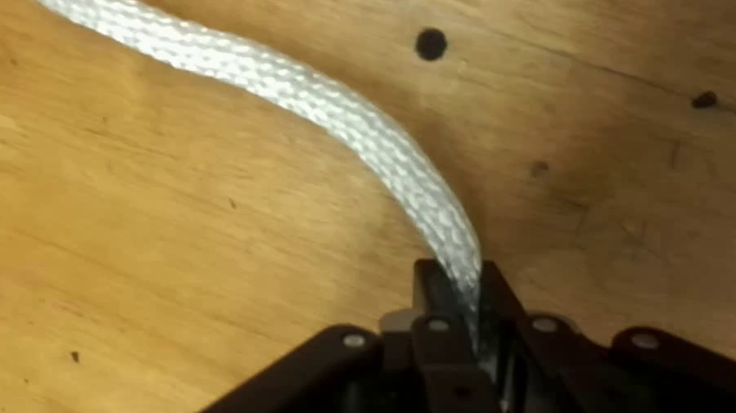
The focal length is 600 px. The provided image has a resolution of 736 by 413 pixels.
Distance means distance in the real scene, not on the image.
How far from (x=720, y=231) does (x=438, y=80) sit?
0.306ft

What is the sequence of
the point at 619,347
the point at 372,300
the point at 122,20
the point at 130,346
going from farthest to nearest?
the point at 130,346 → the point at 372,300 → the point at 122,20 → the point at 619,347

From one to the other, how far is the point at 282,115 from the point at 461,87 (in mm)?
57

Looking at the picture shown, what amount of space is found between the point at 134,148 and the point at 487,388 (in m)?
0.16

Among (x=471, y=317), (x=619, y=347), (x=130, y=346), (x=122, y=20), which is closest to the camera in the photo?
(x=619, y=347)

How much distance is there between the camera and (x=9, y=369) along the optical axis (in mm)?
243

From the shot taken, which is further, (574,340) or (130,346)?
(130,346)

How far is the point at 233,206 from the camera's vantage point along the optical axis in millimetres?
206

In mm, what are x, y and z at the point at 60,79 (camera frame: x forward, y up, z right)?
(207, 44, -107)

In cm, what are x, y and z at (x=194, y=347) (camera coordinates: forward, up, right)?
(22.3, -5.3, -6.5)

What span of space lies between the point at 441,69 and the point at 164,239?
114mm

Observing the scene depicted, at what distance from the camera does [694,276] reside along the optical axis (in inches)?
7.19

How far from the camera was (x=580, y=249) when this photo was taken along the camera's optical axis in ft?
0.61

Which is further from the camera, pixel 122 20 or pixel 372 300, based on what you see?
pixel 372 300

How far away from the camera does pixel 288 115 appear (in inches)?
7.65

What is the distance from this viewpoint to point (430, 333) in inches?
4.91

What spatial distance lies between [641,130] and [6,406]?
10.43 inches

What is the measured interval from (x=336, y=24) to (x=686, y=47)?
0.10 meters

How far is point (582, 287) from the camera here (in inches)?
7.48

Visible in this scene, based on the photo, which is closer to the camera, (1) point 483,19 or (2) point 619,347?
(2) point 619,347

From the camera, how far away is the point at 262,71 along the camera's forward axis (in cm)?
17.2

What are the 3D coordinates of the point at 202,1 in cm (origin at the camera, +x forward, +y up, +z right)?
(19.1, 6.5, -5.3)

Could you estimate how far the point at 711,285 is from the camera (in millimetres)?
182
